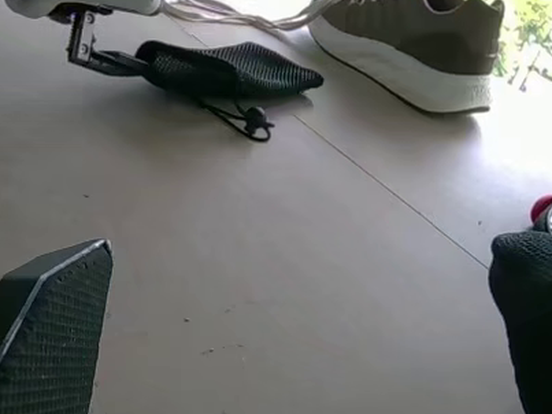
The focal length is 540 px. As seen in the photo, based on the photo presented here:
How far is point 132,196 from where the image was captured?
31.0cm

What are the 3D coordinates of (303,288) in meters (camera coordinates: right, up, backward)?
(0.014, -0.043, -0.281)

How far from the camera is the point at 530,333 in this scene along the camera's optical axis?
8.4 cm

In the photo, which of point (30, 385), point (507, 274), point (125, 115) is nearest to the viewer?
point (30, 385)

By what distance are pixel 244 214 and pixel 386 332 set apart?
0.109m

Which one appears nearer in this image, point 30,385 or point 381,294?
point 30,385

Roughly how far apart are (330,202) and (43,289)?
297mm

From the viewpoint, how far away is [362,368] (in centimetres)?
24.4

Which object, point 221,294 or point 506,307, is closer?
point 506,307

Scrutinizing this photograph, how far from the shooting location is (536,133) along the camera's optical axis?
0.572 meters

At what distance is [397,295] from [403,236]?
61 millimetres

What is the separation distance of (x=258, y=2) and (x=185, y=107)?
371 mm

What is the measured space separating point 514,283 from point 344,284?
0.203m

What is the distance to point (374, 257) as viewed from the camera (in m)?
0.320

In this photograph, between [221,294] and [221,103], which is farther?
[221,103]

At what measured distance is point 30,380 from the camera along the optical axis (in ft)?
0.212

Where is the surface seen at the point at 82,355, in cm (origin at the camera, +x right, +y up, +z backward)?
(-3.0, -2.3, -8.2)

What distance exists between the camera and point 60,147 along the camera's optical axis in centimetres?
33.2

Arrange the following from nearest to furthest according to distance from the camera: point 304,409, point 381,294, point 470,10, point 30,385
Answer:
1. point 30,385
2. point 304,409
3. point 381,294
4. point 470,10

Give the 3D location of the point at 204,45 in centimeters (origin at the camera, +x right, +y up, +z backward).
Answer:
(-7.4, 16.6, -55.9)

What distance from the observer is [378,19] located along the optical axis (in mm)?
546

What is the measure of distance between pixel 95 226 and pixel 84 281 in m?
0.204

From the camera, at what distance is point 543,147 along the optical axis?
544mm
